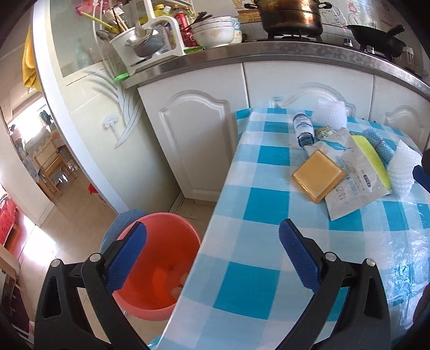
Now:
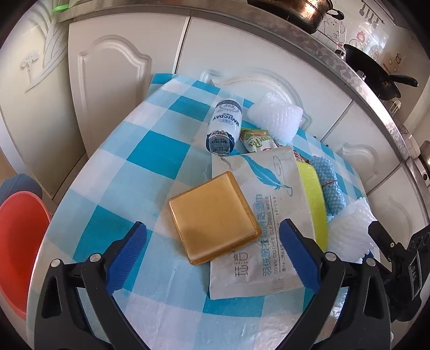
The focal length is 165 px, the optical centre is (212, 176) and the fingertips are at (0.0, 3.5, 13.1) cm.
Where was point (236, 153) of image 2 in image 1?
[317, 141]
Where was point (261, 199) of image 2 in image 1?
[339, 158]
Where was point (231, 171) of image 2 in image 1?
[319, 149]
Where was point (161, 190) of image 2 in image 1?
[285, 172]
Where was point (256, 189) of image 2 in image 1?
[334, 153]
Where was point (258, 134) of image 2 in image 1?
[324, 129]
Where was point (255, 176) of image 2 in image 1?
[331, 147]
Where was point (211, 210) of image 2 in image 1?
[316, 169]
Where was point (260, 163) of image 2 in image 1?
[331, 140]
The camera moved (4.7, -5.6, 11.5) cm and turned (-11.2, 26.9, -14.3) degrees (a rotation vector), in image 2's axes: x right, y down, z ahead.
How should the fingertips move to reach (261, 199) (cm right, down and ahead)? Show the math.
Same point in image 1: (339, 158)
Lens distortion: too large to triangulate
Depth ≈ 13.7 cm
Right of the camera ≈ 4.2 cm
Down from the camera ≈ 2.0 cm
From the fingertips = (right, down, depth) - fingertips = (4.2, 2.0, 13.7) - (0.0, 3.5, 13.1) = (4.2, -1.5, 0.6) cm
Would the fingertips close on that exact spot? maybe
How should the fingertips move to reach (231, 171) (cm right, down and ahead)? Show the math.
Same point in image 1: (319, 149)
Lens distortion: noticeable, but triangulation still works here
Corrected for the turn = (319, 149) rotated by (11.2, -26.9, 14.3) degrees = (238, 137)
Shift in y = 137 - 171 = -34 px
Pixels from centre = 137 - 176 = -39 px
Depth = (focal length × move down - pixels from centre × move ahead) / shift = (165 × (-5.6) - (-39) × 11.5) / (-34) = (-924 - (-448.5)) / (-34) = -475.5 / (-34) = 14.0 cm
Right of the camera = (x - centre x) × depth / focal length = (231 - 212) × 14.0 / 165 = 1.6 cm
Down from the camera = (y - centre y) × depth / focal length = (171 - 176) × 14.0 / 165 = -0.4 cm
From the fingertips = (right, down, depth) - fingertips = (1.6, -0.4, 14.0) - (0.0, 3.5, 13.1) = (1.6, -3.9, 0.9) cm
Would the fingertips close on that exact spot? no
